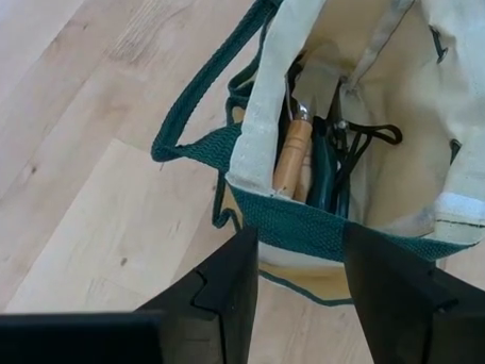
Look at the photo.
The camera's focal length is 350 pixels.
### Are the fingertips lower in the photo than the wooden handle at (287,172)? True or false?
True.

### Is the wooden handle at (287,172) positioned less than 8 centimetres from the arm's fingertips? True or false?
False.

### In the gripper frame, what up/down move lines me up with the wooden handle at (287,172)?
Down by 2.4 centimetres.

